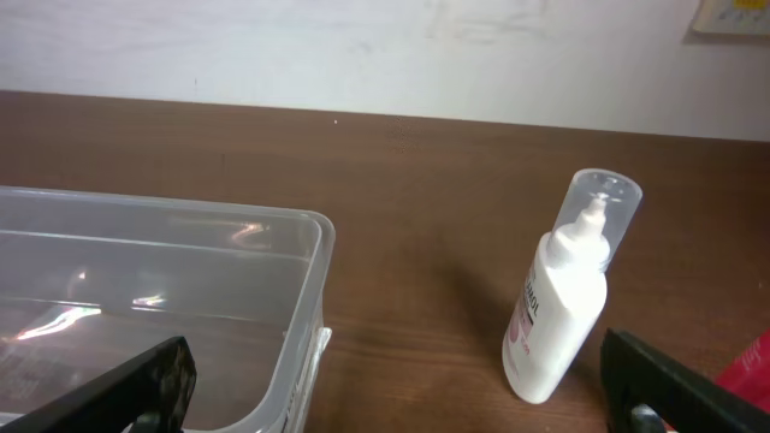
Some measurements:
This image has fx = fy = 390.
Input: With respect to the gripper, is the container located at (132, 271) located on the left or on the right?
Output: left
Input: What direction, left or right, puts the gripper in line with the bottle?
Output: right
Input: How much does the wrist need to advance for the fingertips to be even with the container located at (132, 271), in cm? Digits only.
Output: 15.1
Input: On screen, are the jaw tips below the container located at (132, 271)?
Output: yes
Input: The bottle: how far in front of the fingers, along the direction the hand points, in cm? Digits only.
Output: 8.5
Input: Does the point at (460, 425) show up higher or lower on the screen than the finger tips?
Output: lower
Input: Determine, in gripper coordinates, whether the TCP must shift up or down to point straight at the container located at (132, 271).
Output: down
